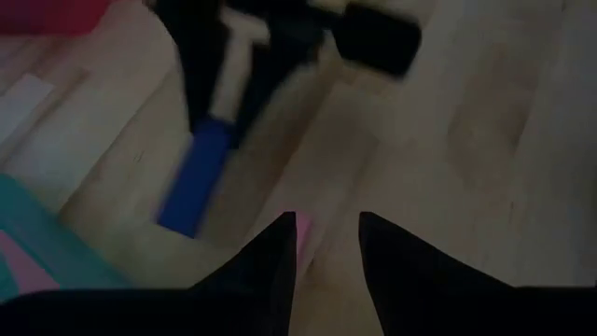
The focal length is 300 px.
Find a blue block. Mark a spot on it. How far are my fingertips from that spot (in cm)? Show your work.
Where the fingertips would meet: pixel (328, 223), depth ≈ 11.0 cm
Blue block: pixel (185, 205), depth ≈ 17.5 cm
Forward = object depth - fingertip depth = 17.5 - 11.0 = 6.5 cm
Right of the fingertips ≈ -7.7 cm
Down from the fingertips ≈ 0.1 cm
Straight-line distance = √(forward² + right² + down²) = √(6.5² + (-7.7)² + 0.1²) = 10.1 cm
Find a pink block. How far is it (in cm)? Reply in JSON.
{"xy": [34, 280], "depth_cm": 18.0}
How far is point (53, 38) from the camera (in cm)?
29.5
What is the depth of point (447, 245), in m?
0.185
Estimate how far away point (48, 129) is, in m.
0.251
